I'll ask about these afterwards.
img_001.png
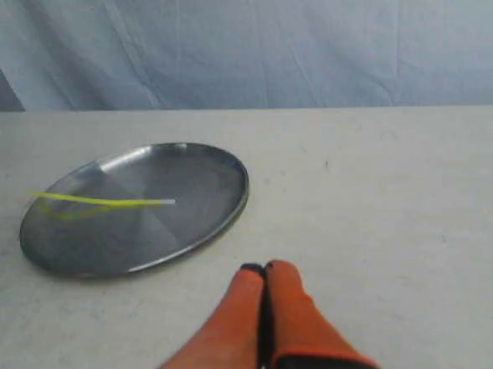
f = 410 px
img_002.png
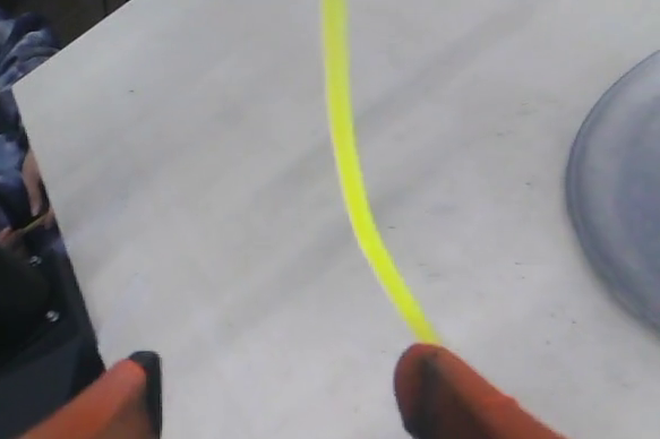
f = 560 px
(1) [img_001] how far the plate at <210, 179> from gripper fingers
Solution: The gap is 0.414 m.
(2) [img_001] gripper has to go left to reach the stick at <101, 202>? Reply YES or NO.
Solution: YES.
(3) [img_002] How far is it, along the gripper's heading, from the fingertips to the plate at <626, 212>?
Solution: 0.212 m more.
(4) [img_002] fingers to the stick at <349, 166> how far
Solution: It measures 0.347 m.
